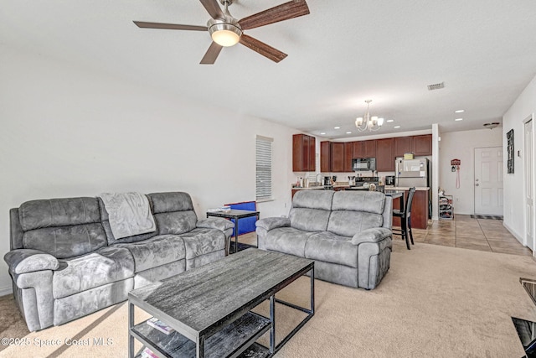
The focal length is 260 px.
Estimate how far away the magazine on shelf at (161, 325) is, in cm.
165.4
